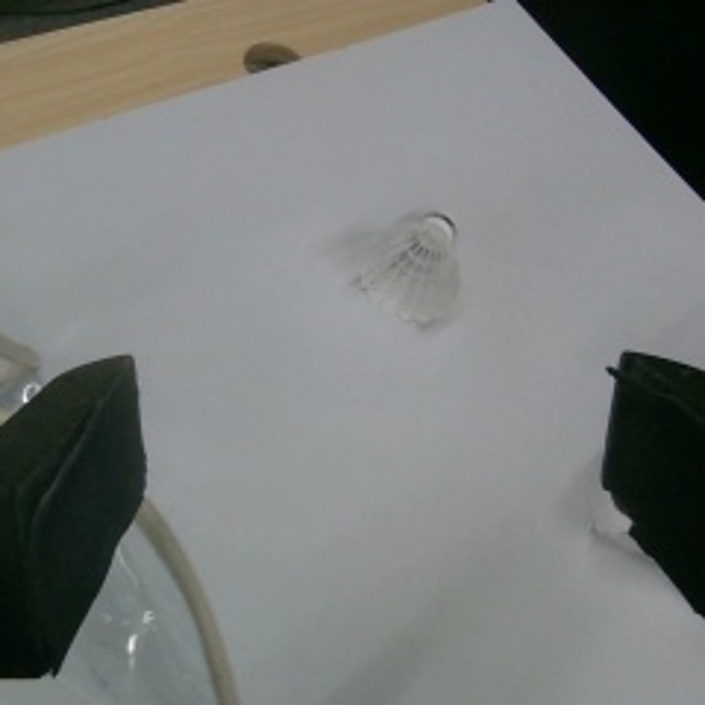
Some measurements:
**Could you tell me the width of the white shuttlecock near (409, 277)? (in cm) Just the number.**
6

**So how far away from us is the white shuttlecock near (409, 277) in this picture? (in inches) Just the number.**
16

